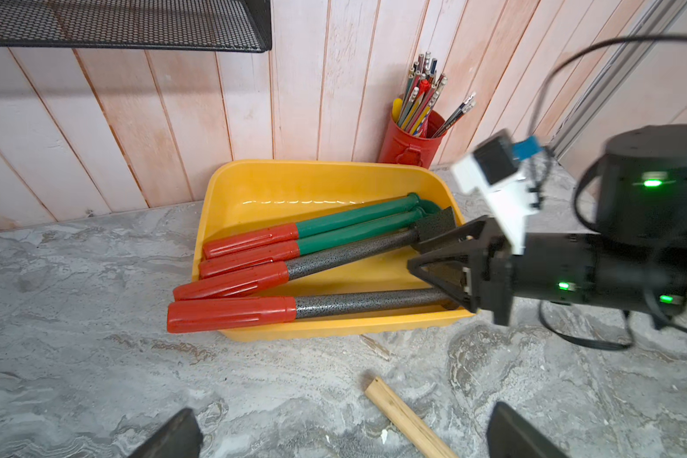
What lateral offset separates the wooden handle @ (381, 394) from the gripper's fingertips (centimetres)? About 4.2 cm to the right, I think.
Given the gripper's current pointing direction, how far ahead of the fingertips is the wooden handle @ (381, 394) (centimetres)? Still 16.0 cm.
